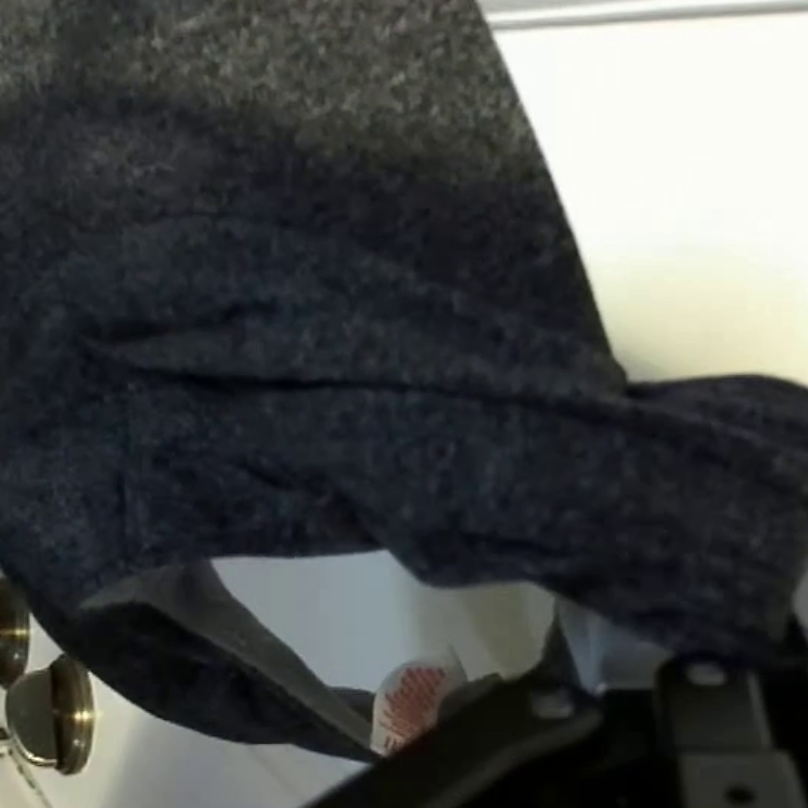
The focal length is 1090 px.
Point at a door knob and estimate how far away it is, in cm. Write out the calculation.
Pixel: (49, 697)
Opposite edges: (50, 664), (50, 767)
Span in the image = 767 - 664 = 103 px
Real span ≈ 5.3 cm
Distance = focal length × real span / span in the image = 1090 × 5.3 / 103 = 56.1 cm
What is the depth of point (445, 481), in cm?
13.3
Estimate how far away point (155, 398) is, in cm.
14.8
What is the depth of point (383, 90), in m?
0.148
